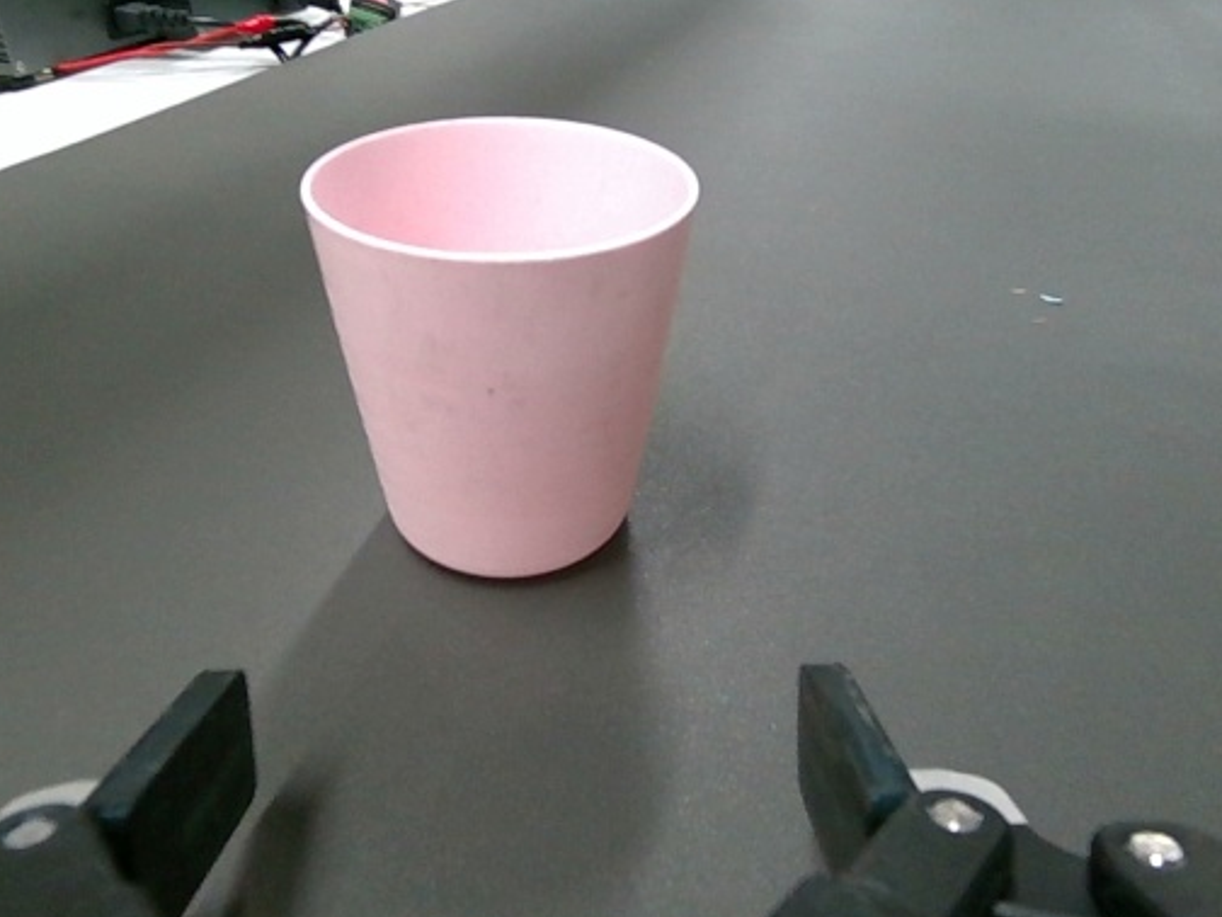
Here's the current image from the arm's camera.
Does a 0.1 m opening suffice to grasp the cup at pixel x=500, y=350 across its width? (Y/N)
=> Y.
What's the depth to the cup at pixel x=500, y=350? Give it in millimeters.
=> About 163 mm.
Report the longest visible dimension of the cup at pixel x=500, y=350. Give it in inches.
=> Estimated 3.9 in.
